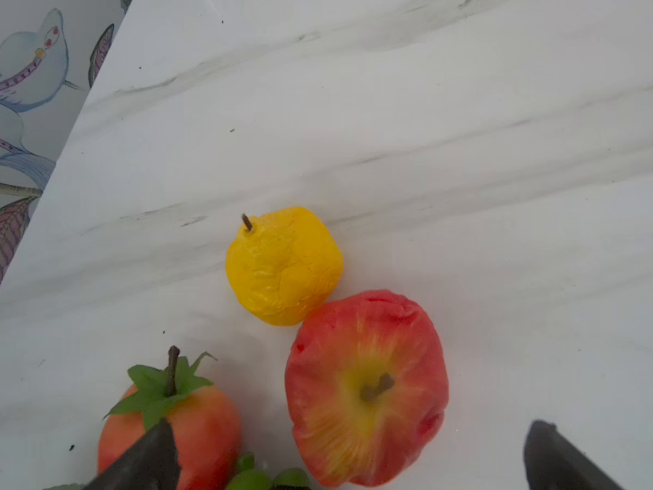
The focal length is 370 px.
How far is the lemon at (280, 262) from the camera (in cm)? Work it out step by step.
True size ~ 5.3 cm
Edge pixels: (237, 299), (325, 225)
Size in the image = sqrt((325 - 237)**2 + (299 - 225)**2) = 115 px
Distance = focal length * true size / size in the image = 370 * 5.3 / 115 = 17.1 cm
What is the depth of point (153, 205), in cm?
23.5
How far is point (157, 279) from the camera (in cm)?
22.0
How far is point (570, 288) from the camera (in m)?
0.180
